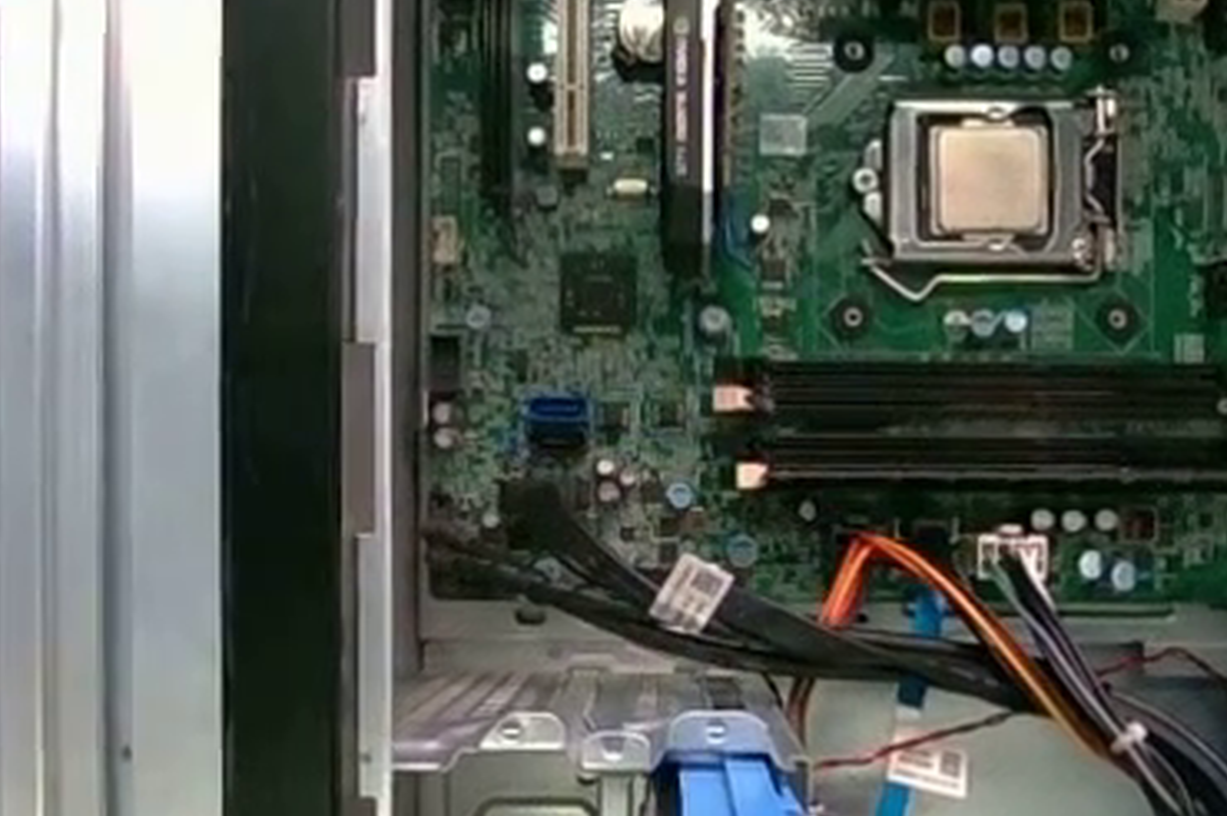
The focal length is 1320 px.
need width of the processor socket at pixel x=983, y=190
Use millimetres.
70 mm

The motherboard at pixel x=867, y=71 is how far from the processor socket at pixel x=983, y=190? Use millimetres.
47 mm

